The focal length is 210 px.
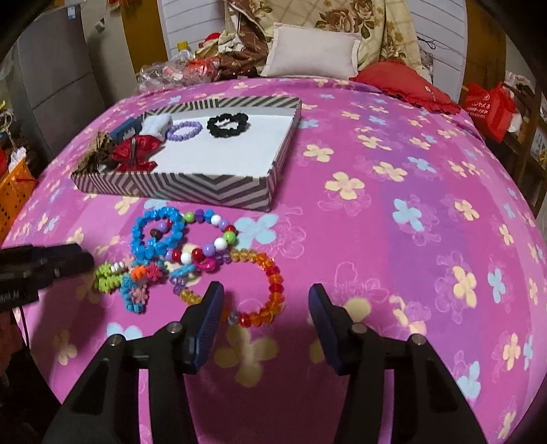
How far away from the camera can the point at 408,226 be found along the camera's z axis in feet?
0.52

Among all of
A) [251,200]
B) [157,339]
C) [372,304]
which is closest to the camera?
[157,339]

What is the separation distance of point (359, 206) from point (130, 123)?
40.2 centimetres

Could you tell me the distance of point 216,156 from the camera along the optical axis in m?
0.24

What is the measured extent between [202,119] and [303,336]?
0.38 m

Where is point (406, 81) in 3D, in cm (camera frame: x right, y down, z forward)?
(46.3, -49.5, 42.0)

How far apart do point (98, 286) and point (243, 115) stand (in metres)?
0.30

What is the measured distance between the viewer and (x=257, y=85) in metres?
0.47

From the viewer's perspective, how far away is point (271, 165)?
6.26 inches

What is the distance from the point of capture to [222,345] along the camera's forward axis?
0.378 ft

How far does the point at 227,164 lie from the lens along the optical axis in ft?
0.76

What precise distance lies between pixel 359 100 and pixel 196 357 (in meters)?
0.55

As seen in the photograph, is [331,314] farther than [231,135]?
No

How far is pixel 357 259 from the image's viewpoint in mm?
145

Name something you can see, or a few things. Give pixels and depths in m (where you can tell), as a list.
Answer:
- orange bead bracelet [273, 283]
- tray [204, 190]: 0.173 m
- blue bead bracelet [157, 232]
- multicolored bead bracelet [215, 244]

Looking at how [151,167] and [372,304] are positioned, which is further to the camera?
[151,167]

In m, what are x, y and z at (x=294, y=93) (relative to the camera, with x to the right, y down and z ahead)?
(0.073, -0.333, 0.410)

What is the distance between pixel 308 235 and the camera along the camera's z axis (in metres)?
0.16
